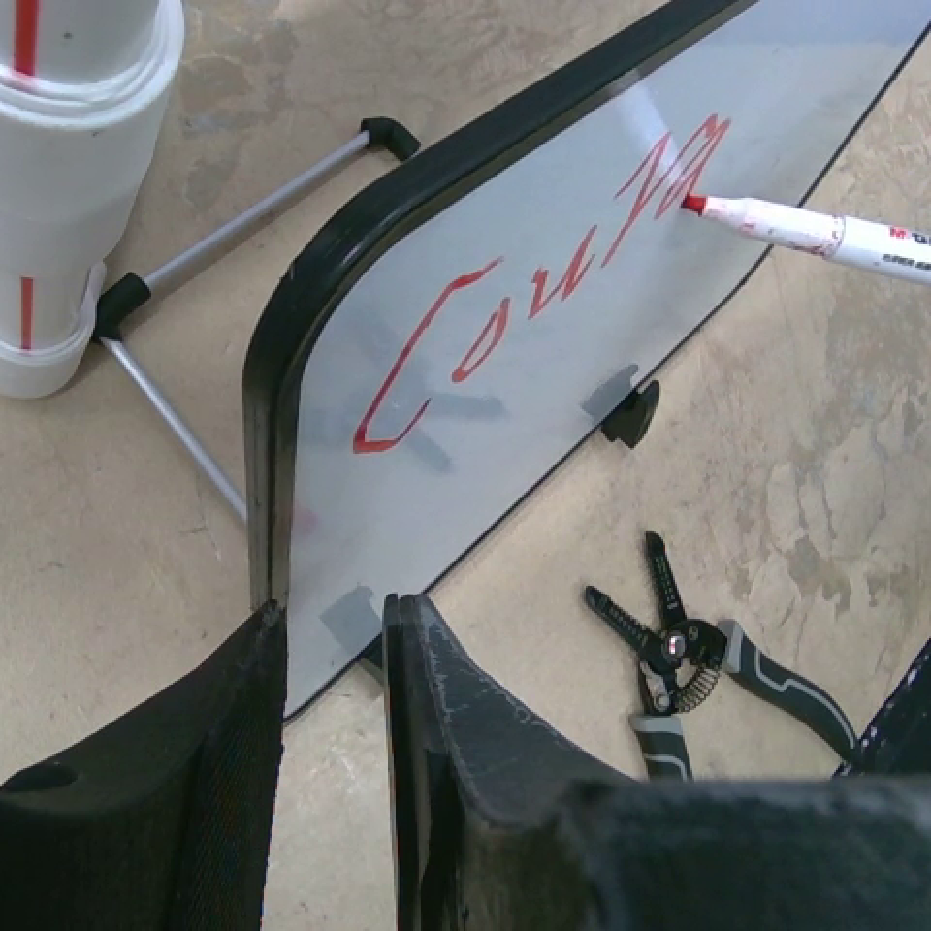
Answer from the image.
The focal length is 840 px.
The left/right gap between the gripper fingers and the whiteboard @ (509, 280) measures 2.6 cm to the right.
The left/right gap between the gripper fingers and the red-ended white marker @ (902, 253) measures 11.6 cm to the right.
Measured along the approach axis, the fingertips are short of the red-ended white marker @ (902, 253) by 6.9 cm.
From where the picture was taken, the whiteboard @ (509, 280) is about 13.0 cm away.
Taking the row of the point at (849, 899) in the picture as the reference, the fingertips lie above it.
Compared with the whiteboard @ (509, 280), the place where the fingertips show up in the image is lower.
